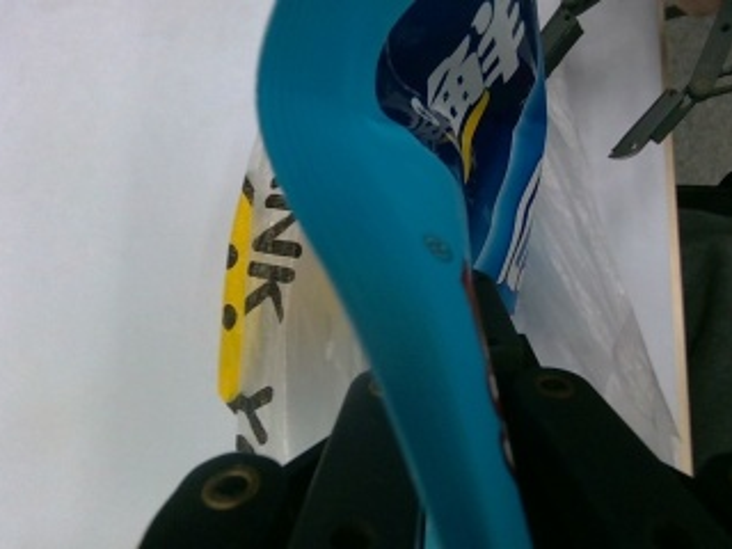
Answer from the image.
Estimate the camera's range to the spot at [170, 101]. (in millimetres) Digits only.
329

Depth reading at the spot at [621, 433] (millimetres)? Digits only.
61

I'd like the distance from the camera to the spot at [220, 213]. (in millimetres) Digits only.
313

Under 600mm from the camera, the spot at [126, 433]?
yes

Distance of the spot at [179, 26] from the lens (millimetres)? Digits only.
339

